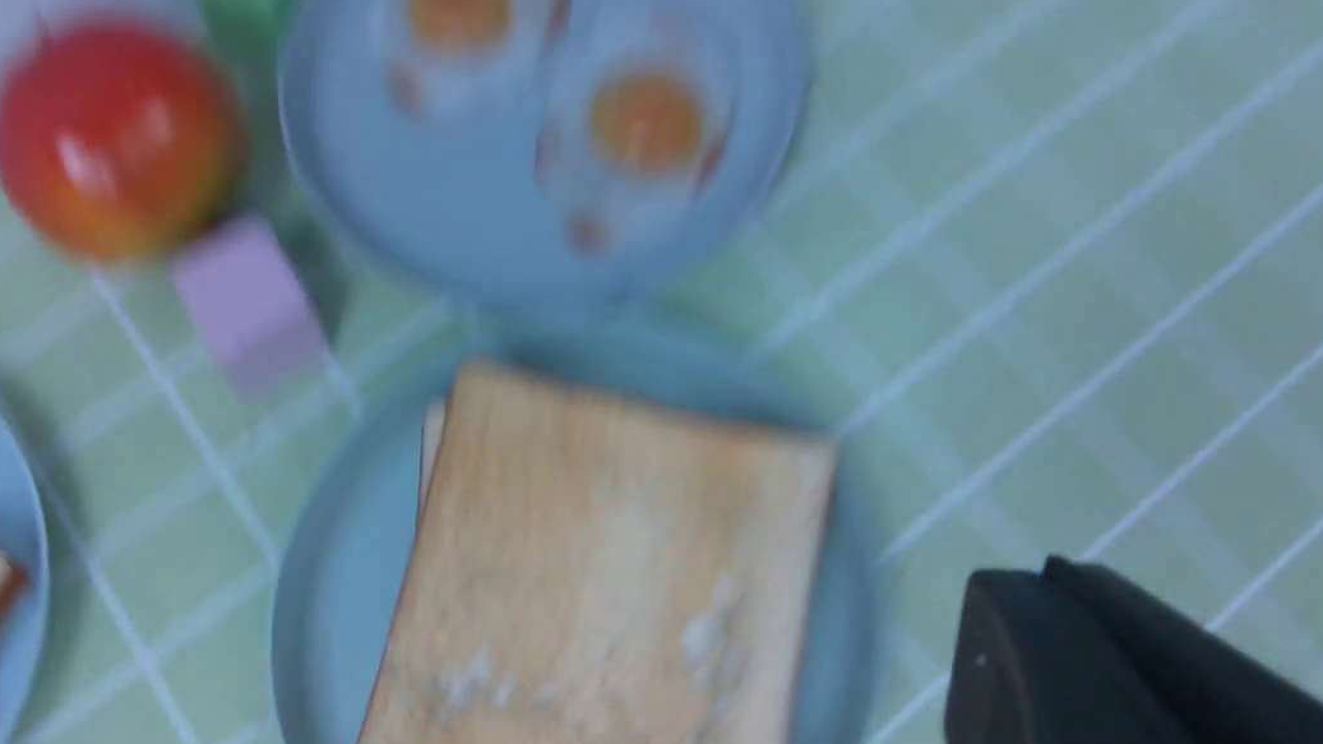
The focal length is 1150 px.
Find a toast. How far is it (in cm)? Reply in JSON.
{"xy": [592, 661], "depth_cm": 34.4}
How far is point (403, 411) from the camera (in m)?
0.416
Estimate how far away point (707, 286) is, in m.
0.466
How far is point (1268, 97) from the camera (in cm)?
51.6
